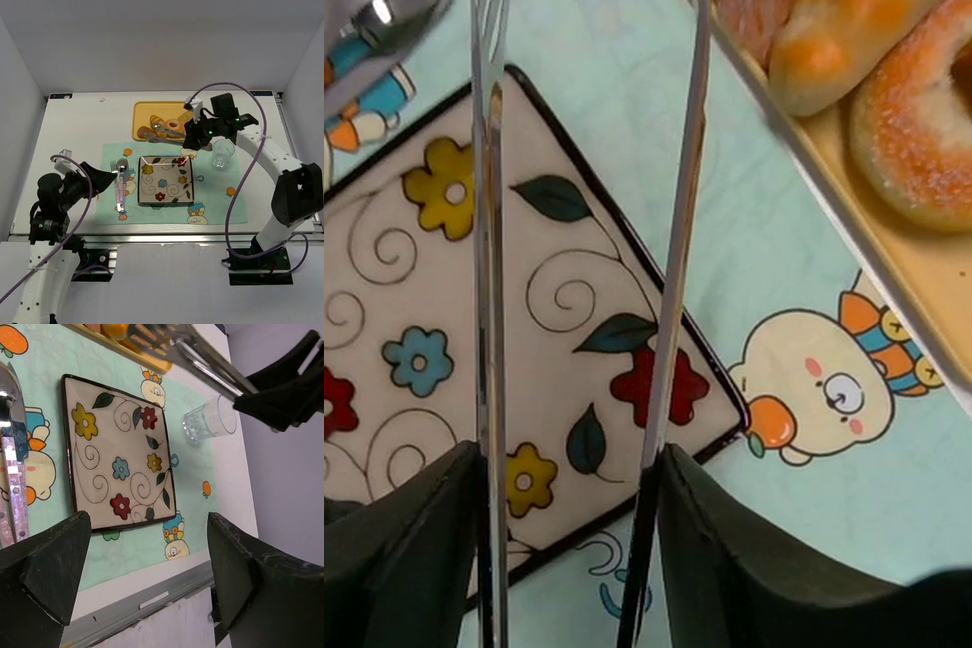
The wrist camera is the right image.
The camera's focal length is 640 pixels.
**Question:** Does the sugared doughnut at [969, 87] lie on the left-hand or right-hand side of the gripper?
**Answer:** right

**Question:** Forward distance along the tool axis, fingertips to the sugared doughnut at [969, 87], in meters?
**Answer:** 0.174m

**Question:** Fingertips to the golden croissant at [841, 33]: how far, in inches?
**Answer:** 8.1in

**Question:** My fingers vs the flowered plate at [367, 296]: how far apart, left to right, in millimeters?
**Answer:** 111mm to the left

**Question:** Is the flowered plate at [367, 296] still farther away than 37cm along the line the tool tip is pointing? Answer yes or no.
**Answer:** no

